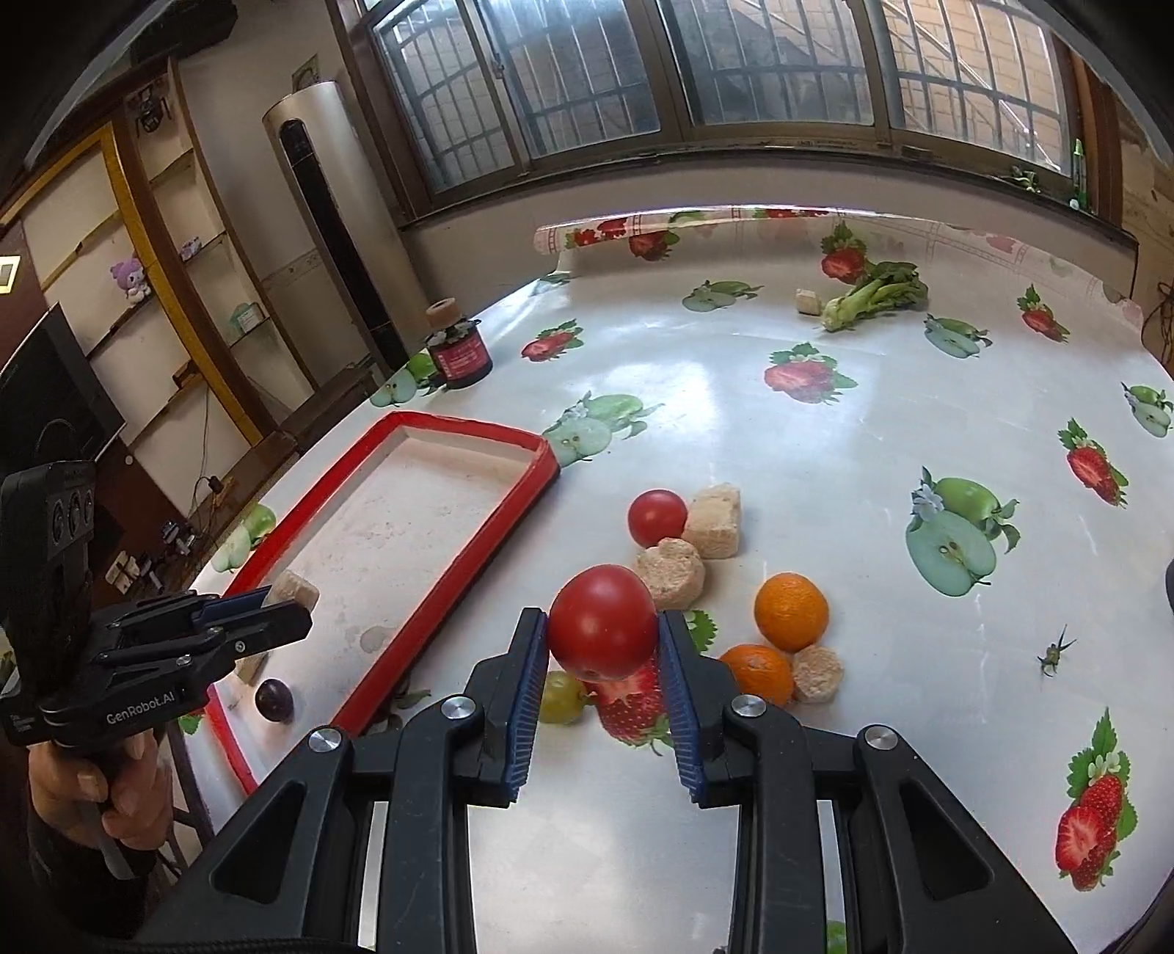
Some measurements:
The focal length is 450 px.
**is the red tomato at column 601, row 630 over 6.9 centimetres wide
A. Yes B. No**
B

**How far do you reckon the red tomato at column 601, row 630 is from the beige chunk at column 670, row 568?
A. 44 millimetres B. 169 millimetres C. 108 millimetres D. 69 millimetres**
C

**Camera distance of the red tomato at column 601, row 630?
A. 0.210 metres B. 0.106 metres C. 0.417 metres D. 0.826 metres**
B

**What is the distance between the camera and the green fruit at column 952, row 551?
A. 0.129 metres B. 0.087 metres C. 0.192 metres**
C

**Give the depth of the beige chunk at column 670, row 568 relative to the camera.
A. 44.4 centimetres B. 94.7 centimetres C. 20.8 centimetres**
C

